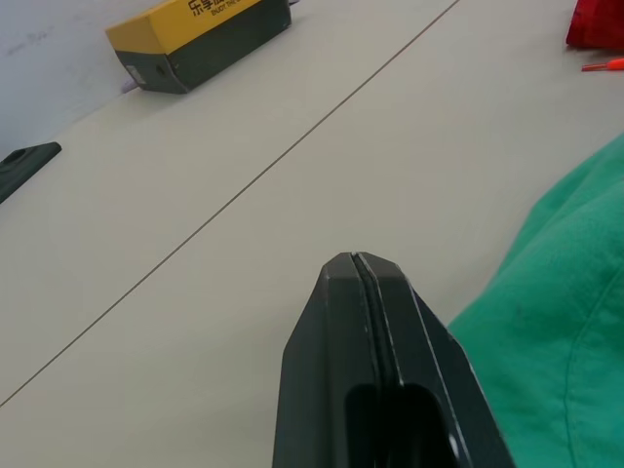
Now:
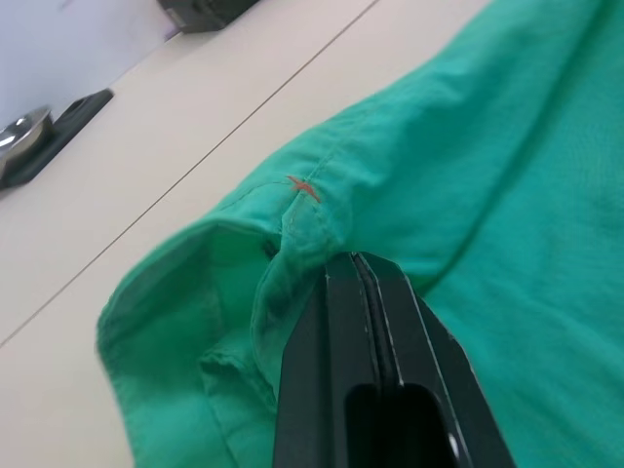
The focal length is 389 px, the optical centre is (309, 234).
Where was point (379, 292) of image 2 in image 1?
on the gripper
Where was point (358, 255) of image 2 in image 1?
on the gripper
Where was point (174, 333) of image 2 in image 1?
out of view
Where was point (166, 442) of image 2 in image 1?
out of view
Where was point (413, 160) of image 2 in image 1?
hidden
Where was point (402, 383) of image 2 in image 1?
on the gripper
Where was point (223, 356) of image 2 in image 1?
out of view
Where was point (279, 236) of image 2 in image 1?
out of view
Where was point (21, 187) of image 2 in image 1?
out of view
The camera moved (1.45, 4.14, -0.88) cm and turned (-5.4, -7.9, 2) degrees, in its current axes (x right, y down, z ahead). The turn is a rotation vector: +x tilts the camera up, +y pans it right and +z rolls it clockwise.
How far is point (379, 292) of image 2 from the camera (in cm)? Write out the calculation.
Match in image 1: it moves with the camera, so can't triangulate
Depth by eye ≈ 7.0 cm
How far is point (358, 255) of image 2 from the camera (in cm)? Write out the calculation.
Match in image 1: it moves with the camera, so can't triangulate
Depth by eye ≈ 8.1 cm
